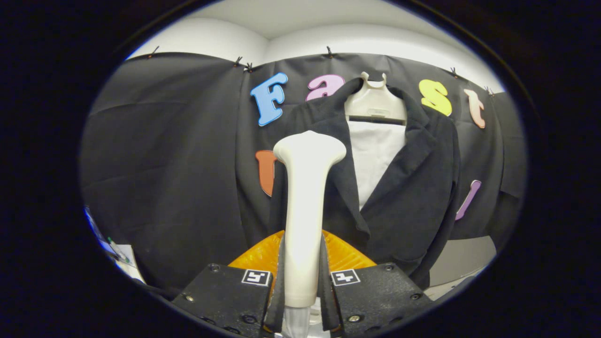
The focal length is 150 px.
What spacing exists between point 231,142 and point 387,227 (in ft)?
2.784

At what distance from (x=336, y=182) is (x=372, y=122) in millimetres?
163

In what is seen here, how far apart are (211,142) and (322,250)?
31.19 inches

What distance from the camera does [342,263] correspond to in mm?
81

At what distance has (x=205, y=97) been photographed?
57.7 centimetres

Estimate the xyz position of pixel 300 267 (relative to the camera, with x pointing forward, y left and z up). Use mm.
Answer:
(90, 3, -82)

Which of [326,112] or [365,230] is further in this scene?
[326,112]

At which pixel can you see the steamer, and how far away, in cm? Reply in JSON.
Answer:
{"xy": [305, 206], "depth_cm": 12.2}

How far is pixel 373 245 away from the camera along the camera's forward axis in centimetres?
24.7

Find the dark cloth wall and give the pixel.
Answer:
[164, 164]

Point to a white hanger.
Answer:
(375, 100)

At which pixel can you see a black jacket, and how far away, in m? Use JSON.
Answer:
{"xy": [412, 188], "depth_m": 0.223}

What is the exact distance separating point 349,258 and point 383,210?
0.198 meters

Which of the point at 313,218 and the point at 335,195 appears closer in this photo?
the point at 313,218

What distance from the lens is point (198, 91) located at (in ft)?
1.709

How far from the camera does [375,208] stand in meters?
0.253

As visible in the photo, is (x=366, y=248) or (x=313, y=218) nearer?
(x=313, y=218)

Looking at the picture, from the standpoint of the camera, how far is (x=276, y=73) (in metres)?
0.746

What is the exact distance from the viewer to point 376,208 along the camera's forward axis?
0.826 feet

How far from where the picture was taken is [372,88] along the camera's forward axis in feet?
0.880

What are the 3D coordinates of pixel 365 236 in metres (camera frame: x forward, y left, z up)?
(0.253, -0.119, -0.148)
